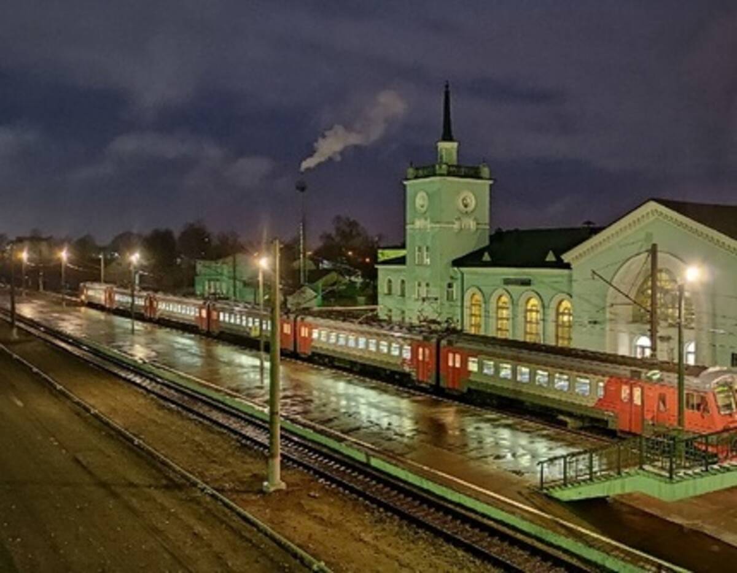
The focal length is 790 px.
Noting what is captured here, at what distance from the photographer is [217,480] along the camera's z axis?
21.5m

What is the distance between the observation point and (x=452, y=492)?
2003 centimetres

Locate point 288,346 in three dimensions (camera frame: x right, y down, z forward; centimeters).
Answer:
(-490, 373, 4878)

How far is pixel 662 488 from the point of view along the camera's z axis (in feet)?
58.9

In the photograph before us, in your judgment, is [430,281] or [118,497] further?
[430,281]

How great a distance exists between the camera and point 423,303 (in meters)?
60.0

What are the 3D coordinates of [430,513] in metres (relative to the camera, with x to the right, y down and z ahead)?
(1.49, 5.48, 19.06)

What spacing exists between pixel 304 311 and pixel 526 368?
21523 mm

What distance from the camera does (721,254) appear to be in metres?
38.6

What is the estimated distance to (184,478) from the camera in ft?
70.3

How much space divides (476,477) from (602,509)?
135 inches

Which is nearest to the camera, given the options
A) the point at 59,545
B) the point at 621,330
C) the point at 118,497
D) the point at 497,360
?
the point at 59,545

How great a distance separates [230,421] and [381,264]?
3791cm

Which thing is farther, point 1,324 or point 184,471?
point 1,324

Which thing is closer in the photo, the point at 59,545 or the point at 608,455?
the point at 59,545

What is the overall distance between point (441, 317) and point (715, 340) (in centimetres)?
2320

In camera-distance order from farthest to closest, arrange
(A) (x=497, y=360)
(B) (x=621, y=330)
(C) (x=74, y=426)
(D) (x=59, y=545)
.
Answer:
(B) (x=621, y=330) → (A) (x=497, y=360) → (C) (x=74, y=426) → (D) (x=59, y=545)

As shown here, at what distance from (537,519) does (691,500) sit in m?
5.23

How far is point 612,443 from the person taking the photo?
73.4 feet

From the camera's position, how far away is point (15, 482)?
2072cm

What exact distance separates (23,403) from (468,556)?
71.8 ft

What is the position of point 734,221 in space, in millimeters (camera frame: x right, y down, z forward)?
(19134, -3416, 41312)

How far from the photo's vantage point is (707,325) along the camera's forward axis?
38.9m
